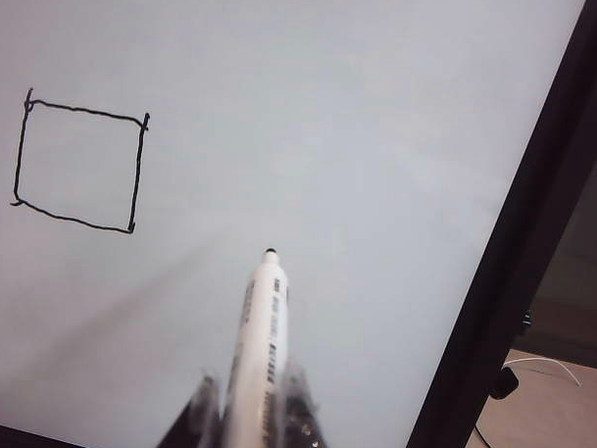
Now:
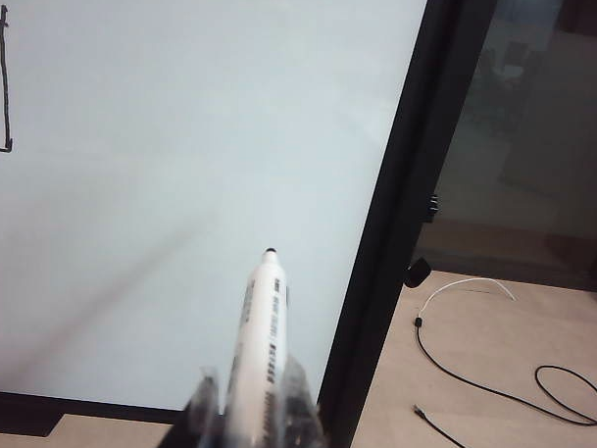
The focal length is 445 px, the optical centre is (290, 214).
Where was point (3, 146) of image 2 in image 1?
[126, 228]
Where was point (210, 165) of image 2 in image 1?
[307, 260]
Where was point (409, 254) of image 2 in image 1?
[498, 366]
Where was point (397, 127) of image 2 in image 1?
[494, 242]
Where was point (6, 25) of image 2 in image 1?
[146, 129]
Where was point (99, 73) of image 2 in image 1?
[220, 174]
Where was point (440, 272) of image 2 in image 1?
hidden
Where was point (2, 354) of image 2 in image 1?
[91, 413]
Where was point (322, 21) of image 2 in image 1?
[428, 142]
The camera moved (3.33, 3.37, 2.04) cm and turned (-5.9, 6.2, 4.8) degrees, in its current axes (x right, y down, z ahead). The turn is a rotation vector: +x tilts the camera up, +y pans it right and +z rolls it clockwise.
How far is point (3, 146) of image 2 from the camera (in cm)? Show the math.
Match in image 1: (126, 228)
Lens distortion: small
Without the rotation = (126, 228) rotated by (5.9, -6.2, -4.8) degrees = (69, 198)
Shift in x = 69 - 3 = 66 px
Pixels from centre = 69 - 290 = -221 px
Depth = (focal length × move right - pixels from centre × move ahead) / shift = (445 × 3.33 - (-221) × 2.04) / 66 = (1481.85 - (-450.84)) / 66 = 1932.69 / 66 = 29.3 cm
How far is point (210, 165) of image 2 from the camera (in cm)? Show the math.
Match in image 1: (307, 260)
Lens distortion: small
Without the rotation = (307, 260) rotated by (5.9, -6.2, -4.8) degrees = (261, 214)
Shift in x = 261 - 210 = 51 px
Pixels from centre = 261 - 290 = -29 px
Depth = (focal length × move right - pixels from centre × move ahead) / shift = (445 × 3.33 - (-29) × 2.04) / 51 = (1481.85 - (-59.16)) / 51 = 1541.01 / 51 = 30.2 cm
